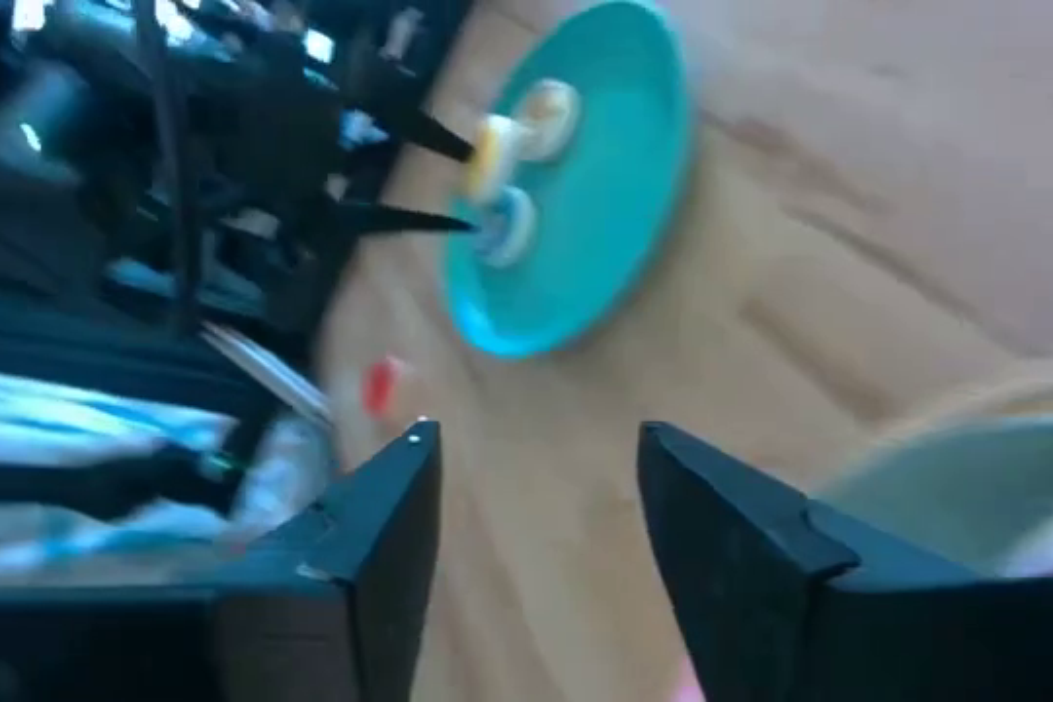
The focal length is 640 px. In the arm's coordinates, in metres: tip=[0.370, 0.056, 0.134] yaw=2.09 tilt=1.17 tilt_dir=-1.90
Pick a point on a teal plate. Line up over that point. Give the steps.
Teal plate: pixel (523, 309)
Where the gripper would land: (927, 518)
Error right in the picture: about -0.181 m
Error up in the picture: about 0.139 m
Picture right, in the arm's axes = (cos(yaw), sin(yaw)) = (cos(2.09), sin(2.09)) = (-0.496, 0.868)
Picture up, in the arm's axes = (-sin(yaw), cos(yaw)) = (-0.868, -0.496)
Move = error right * picture right + error up * picture up = -0.181 * (-0.496, 0.868) + 0.139 * (-0.868, -0.496) = (-0.031, -0.226) m
New position = tip + move = (0.370, 0.056) + (-0.031, -0.226) = (0.339, -0.170) m
Length of the move = sqrt((-0.031)^2 + (-0.226)^2) = 0.228 m
Lined up already (within 0.02 m)? 0.228 >= 0.02, so no
